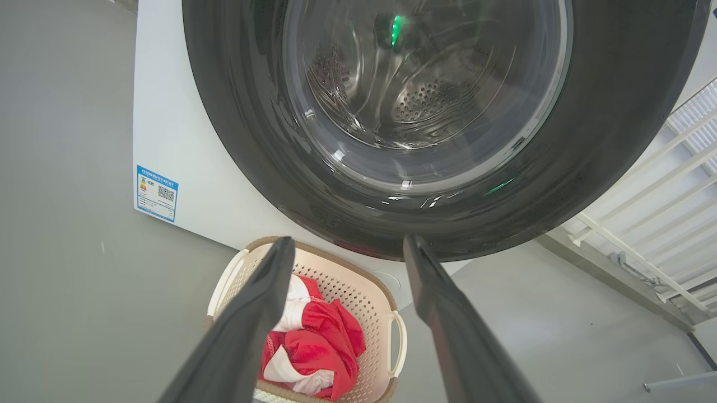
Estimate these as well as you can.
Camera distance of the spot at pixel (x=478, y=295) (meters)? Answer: Maybe 1.032 m.
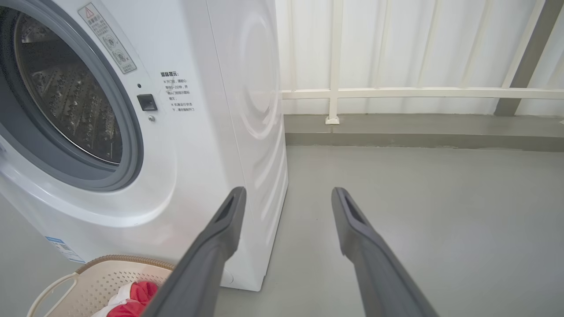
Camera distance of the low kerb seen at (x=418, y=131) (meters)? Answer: Maybe 1.089 m.
